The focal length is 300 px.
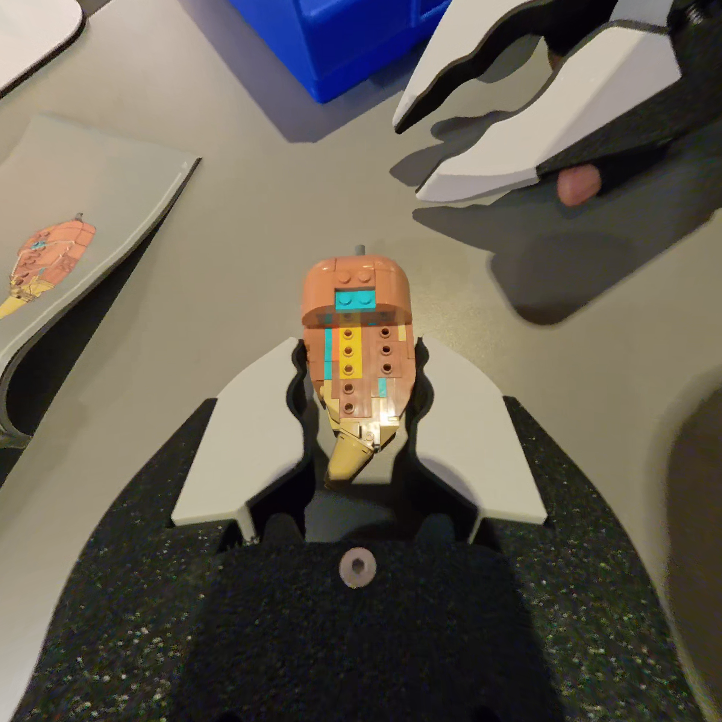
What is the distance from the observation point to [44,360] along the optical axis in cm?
16.3

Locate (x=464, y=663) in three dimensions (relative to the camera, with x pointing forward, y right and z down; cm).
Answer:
(4.0, 1.4, 4.0)

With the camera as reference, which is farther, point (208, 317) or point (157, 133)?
point (157, 133)

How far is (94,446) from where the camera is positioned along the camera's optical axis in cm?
14.9

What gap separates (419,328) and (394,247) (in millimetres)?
48

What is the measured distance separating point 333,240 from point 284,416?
11.6 centimetres

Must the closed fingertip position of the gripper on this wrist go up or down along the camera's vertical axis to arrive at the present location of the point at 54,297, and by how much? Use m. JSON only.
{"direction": "up", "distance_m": 0.022}

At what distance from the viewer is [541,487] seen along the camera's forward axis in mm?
66

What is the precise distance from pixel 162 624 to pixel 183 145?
0.244 m

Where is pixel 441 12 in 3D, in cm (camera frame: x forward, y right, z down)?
(16.8, 4.5, -19.3)

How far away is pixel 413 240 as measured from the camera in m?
0.163

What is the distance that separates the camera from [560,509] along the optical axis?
0.203ft

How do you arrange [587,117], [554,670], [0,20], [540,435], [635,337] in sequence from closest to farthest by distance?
[554,670]
[540,435]
[587,117]
[635,337]
[0,20]

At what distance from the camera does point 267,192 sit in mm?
178

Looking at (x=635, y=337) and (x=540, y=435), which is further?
(x=635, y=337)

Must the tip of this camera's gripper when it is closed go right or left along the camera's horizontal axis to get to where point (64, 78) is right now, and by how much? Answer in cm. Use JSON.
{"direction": "left", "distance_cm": 21.1}

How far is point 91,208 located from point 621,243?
29.3 centimetres

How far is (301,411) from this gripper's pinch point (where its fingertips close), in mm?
50

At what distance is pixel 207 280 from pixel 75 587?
14.8cm

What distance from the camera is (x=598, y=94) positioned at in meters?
0.102

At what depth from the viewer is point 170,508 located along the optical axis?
62 millimetres

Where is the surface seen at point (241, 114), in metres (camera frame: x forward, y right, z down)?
(0.194, -0.077, -0.159)

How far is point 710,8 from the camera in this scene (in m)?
0.088

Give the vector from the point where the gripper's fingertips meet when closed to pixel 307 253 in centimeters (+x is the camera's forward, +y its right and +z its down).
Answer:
(2.2, -2.8, -5.0)

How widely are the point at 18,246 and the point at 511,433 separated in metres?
0.256

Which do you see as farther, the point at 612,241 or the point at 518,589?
the point at 612,241

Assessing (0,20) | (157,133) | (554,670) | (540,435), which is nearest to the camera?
(554,670)
